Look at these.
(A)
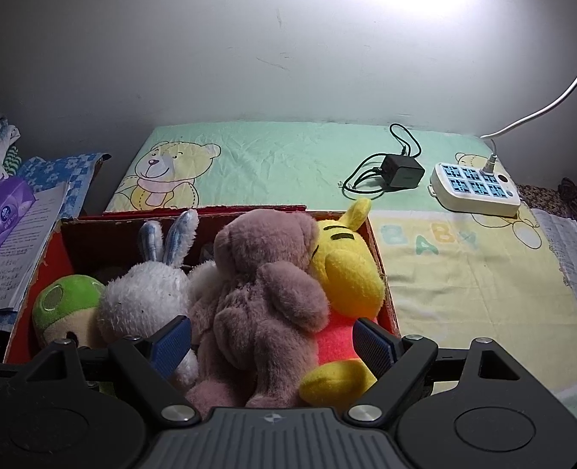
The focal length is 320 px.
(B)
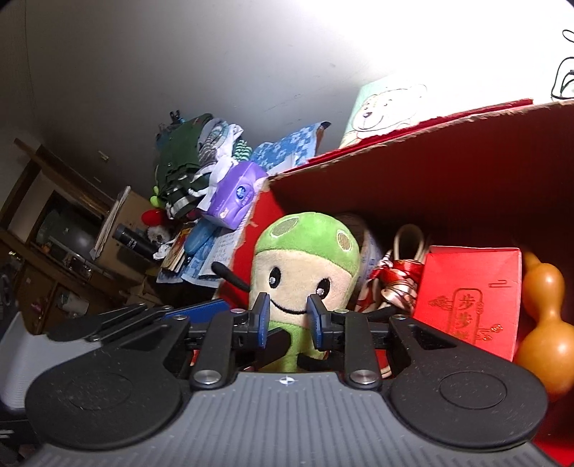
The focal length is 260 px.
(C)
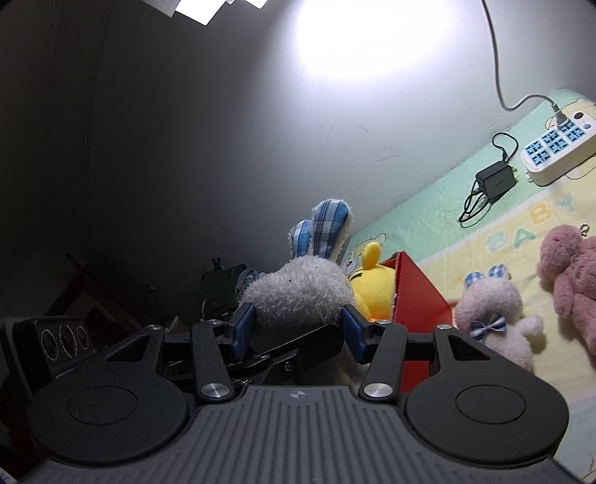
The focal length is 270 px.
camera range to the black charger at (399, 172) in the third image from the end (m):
0.47
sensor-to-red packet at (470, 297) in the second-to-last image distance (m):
0.15
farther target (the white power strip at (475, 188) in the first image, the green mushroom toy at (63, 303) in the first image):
white power strip
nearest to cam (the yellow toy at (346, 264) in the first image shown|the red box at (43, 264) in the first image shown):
yellow toy
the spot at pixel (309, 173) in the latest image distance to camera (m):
0.77
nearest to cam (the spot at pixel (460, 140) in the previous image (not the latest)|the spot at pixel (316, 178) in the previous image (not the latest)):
spot at pixel (460, 140) in the previous image (not the latest)
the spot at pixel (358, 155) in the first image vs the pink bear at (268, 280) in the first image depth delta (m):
0.38
